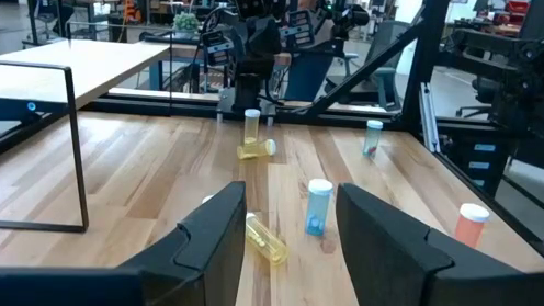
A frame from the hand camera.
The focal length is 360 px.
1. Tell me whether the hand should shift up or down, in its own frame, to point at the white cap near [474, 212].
down
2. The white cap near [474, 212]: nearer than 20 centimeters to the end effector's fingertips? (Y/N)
N
